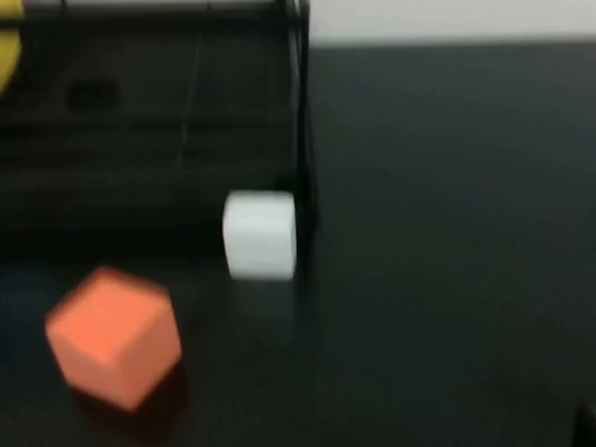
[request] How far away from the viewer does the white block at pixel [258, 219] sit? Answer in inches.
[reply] 14.3 inches
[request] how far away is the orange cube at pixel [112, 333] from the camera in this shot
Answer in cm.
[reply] 28.7 centimetres
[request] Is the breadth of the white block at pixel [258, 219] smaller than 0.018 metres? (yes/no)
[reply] No
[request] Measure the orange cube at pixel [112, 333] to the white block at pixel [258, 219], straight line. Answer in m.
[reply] 0.106 metres
